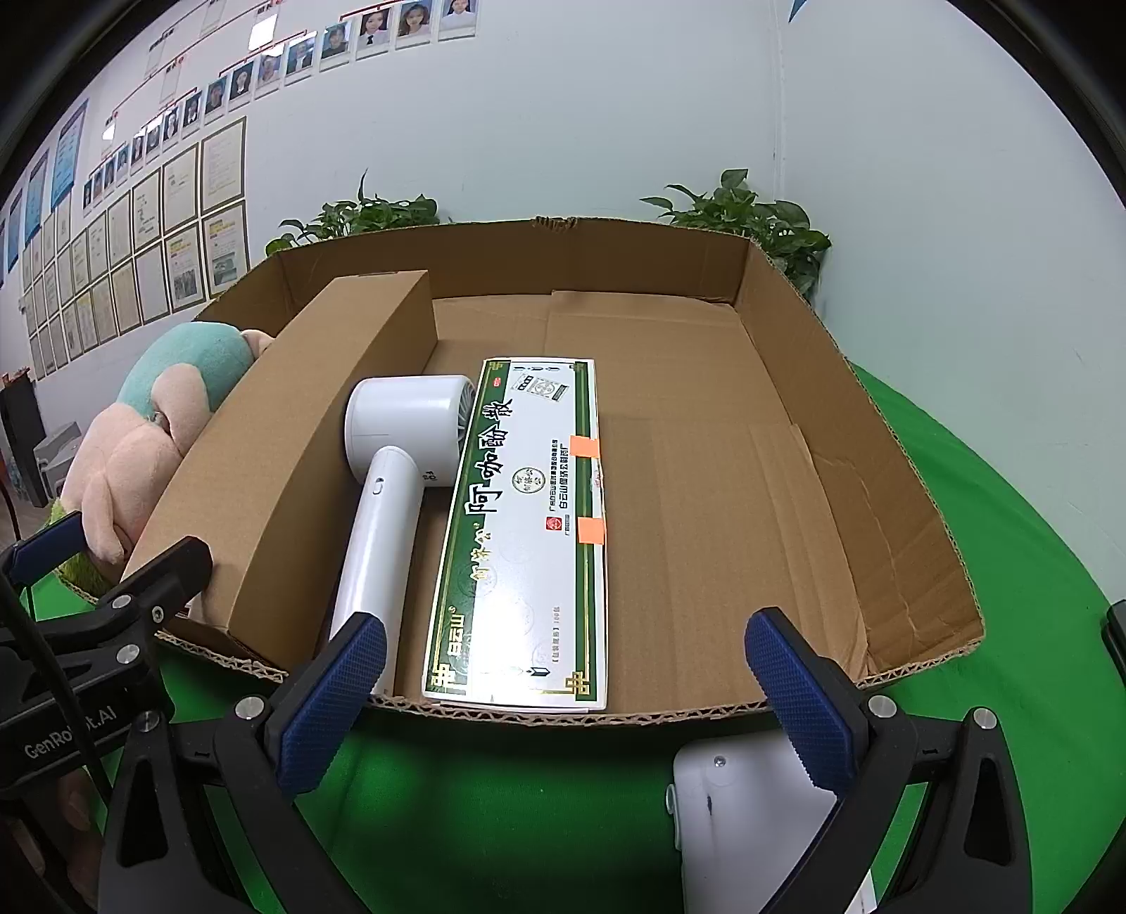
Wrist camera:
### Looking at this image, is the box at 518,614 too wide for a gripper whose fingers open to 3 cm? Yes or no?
yes

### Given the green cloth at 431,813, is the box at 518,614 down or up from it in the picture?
up

